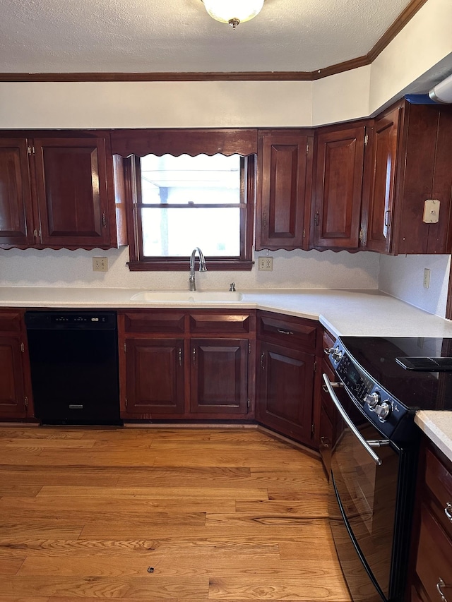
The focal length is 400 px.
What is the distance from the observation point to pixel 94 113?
2689 millimetres

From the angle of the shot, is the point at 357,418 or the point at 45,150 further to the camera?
the point at 45,150

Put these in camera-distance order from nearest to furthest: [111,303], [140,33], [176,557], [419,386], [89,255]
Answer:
[419,386] < [176,557] < [140,33] < [111,303] < [89,255]

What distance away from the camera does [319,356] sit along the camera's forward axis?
2328 millimetres

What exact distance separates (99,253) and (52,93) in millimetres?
1126

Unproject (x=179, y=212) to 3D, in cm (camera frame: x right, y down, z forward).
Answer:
(-36, -68, 311)

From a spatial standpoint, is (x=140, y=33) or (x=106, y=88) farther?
(x=106, y=88)

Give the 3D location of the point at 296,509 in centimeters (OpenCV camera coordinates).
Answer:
(35, 104, 201)

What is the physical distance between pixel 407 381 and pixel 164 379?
173cm

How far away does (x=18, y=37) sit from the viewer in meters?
2.14

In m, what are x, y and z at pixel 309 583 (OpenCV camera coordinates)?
(0.33, 1.13, 1.60)

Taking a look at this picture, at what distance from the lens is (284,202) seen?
108 inches

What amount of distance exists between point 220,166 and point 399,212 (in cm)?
145

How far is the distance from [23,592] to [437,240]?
2.43m

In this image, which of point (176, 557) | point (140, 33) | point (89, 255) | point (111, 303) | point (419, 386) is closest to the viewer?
point (419, 386)

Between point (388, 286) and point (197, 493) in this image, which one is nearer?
point (197, 493)

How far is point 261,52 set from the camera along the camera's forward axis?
7.55 ft

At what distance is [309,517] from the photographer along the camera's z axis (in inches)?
77.0

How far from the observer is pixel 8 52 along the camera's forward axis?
233cm

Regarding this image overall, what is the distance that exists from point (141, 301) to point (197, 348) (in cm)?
48

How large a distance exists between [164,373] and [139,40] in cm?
197

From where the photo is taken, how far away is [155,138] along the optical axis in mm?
2730

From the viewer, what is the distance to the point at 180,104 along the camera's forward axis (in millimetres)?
2668
